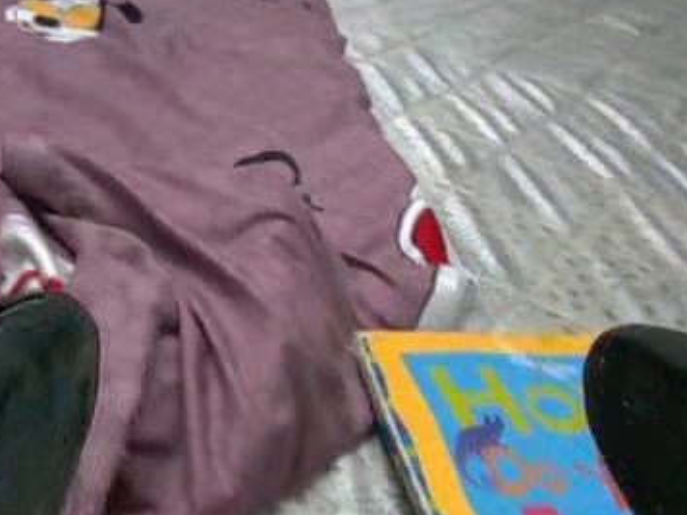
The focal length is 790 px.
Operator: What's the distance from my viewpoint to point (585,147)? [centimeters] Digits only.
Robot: 68.0
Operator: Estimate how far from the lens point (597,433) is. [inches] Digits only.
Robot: 4.0
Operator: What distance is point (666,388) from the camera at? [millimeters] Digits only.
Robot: 85
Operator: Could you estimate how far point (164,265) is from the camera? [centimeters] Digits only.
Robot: 31.4
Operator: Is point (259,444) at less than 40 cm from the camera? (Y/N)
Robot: Y
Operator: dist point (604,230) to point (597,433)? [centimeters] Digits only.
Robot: 48.5
